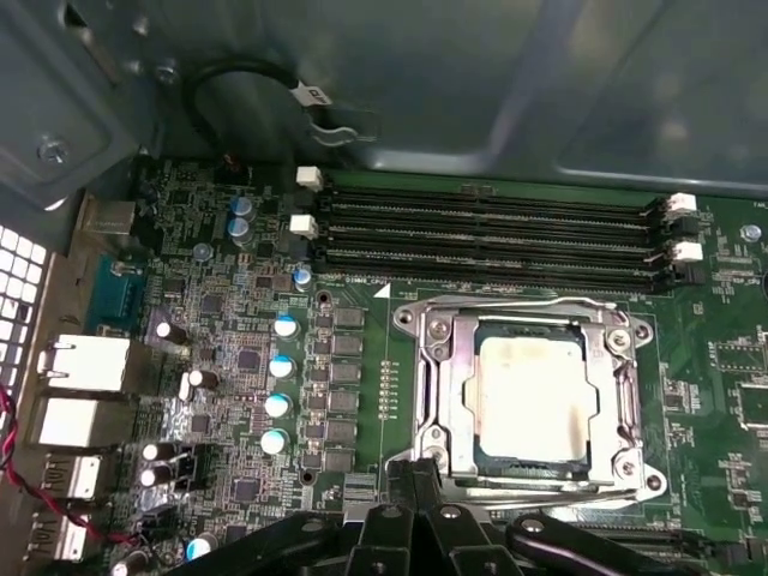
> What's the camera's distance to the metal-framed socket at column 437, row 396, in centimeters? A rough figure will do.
About 18 cm from the camera.
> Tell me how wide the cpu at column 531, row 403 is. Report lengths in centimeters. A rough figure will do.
I'd put it at 5 cm.
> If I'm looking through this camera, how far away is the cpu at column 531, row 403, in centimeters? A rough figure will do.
The cpu at column 531, row 403 sits about 17 cm away.
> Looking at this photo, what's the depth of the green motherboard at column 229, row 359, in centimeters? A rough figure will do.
Depth: 18 cm.
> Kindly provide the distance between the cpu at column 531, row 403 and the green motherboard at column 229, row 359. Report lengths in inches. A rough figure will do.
4 in
